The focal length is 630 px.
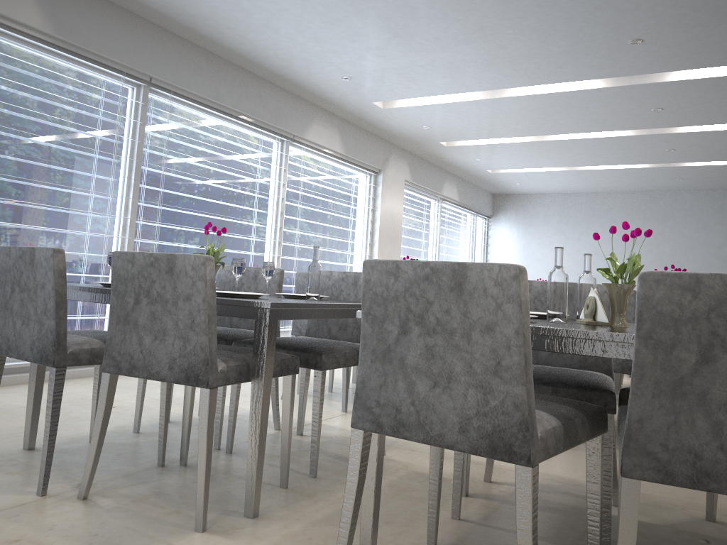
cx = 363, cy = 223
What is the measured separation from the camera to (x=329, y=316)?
86.8 inches

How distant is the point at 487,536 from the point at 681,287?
108cm

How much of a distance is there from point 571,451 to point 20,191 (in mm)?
3453

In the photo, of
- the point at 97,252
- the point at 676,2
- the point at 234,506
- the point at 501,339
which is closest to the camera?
the point at 501,339

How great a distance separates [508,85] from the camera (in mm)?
5422

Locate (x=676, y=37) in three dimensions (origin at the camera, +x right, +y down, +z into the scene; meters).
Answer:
(2.12, -1.25, 4.25)

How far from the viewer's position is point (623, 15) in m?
3.96

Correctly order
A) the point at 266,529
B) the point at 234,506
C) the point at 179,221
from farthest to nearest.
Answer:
the point at 179,221, the point at 234,506, the point at 266,529

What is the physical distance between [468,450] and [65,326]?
4.61 ft

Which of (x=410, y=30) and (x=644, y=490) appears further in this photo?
(x=410, y=30)

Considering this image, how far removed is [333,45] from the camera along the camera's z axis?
4773mm

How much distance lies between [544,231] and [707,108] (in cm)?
528

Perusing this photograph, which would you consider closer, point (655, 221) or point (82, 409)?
point (82, 409)

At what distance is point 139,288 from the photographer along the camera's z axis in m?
1.90

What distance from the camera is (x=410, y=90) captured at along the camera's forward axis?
5.73m

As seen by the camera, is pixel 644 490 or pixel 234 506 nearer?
pixel 234 506

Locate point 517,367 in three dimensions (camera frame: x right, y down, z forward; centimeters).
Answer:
(29, 28, 120)

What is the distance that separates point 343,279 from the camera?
282 cm

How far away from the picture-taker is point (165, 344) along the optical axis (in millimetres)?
1856

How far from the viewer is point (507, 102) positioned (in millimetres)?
5904

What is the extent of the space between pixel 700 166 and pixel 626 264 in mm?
7405

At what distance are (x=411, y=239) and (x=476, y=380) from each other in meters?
7.50

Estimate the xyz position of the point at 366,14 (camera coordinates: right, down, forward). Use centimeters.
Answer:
(2, -139, 418)
